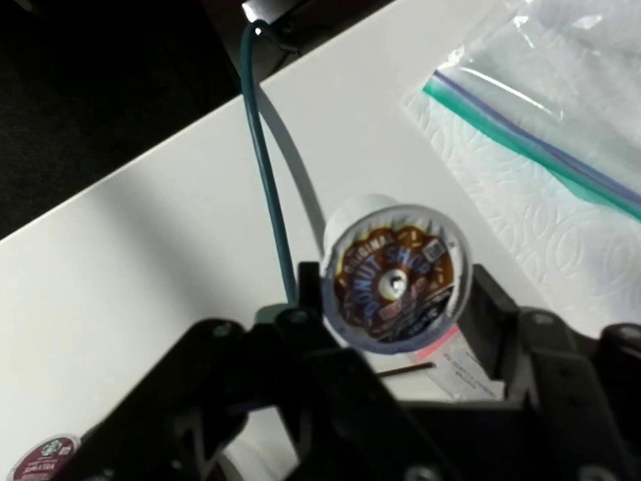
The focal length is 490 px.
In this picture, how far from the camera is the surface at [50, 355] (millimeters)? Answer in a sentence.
The distance from the camera to the surface at [50, 355] is 393 mm.

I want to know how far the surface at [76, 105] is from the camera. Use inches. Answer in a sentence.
Along the camera's viewing axis, the surface at [76, 105] is 49.8 in out.

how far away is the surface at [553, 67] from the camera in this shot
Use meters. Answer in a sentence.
The camera is separated from the surface at [553, 67] by 0.311 m.

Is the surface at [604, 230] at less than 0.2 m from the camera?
No

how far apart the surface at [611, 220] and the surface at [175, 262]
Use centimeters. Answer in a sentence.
Going straight from the surface at [611, 220] to the surface at [175, 262] covers 30.2 cm.

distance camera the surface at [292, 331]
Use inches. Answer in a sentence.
Looking through the camera, the surface at [292, 331] is about 4.7 in away.

